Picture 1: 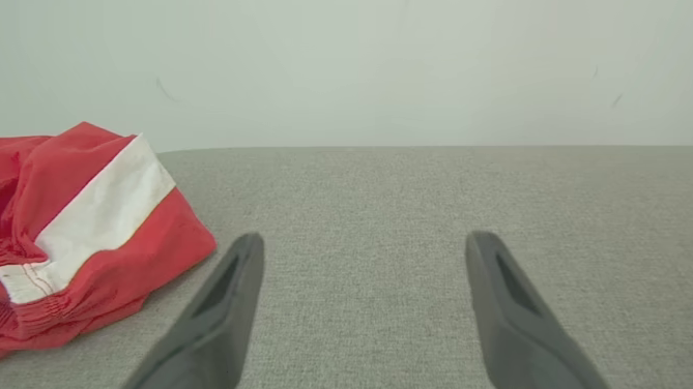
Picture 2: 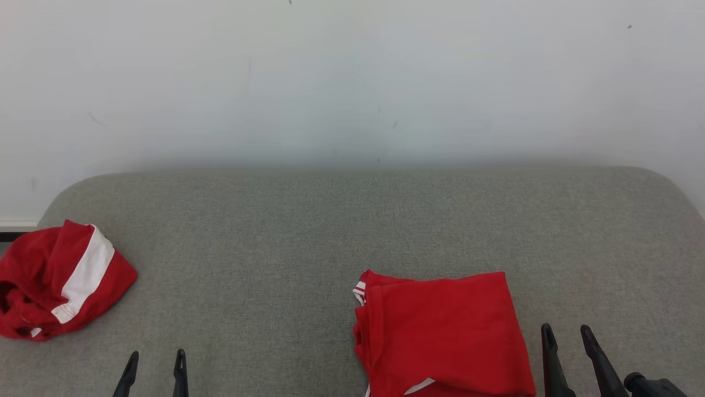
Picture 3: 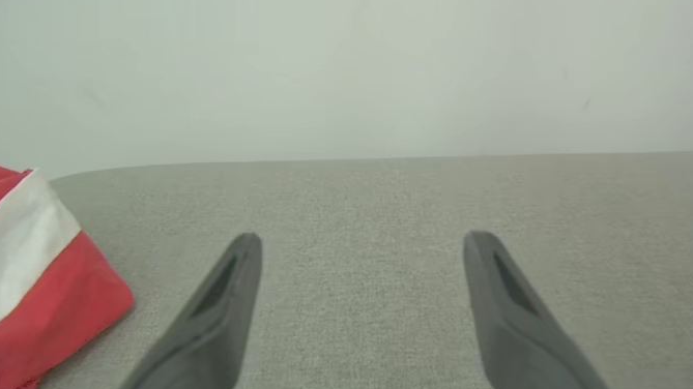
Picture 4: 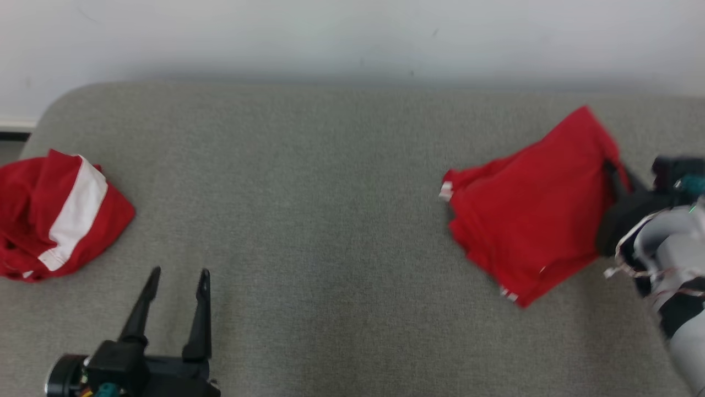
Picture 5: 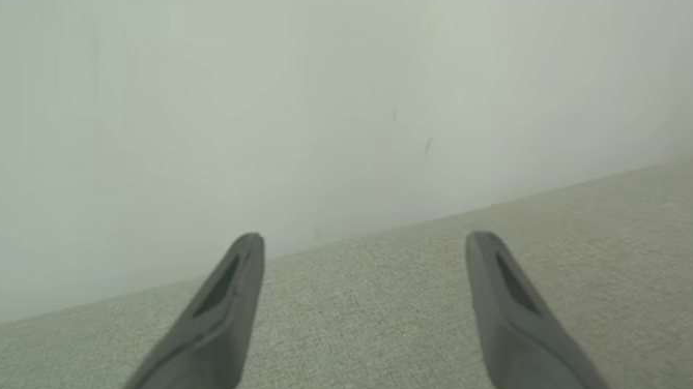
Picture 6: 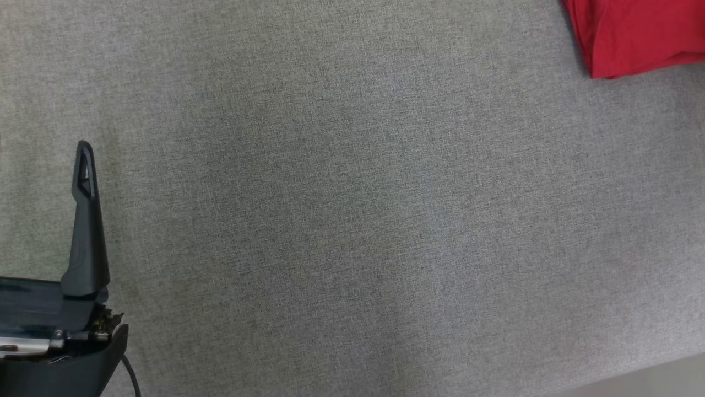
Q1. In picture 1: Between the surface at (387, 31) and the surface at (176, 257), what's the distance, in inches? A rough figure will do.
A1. 17 inches

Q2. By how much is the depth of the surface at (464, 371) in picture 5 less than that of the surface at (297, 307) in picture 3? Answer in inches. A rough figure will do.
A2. 3 inches

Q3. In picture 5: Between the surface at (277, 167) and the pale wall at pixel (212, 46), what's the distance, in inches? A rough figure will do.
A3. 4 inches

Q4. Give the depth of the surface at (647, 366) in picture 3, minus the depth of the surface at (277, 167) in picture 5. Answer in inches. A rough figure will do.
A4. -8 inches

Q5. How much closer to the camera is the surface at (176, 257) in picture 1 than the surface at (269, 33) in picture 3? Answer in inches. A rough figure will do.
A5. 11 inches

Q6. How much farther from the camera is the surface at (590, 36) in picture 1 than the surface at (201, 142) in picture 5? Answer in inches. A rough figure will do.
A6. 8 inches

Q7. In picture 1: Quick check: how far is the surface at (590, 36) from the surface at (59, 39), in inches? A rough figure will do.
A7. 26 inches

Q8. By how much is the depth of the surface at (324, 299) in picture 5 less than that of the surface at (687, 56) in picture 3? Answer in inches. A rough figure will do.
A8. 13 inches

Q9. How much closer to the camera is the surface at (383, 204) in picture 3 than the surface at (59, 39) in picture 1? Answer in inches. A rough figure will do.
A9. 12 inches

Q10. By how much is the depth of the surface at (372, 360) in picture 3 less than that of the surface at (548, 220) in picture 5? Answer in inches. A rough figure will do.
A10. 3 inches

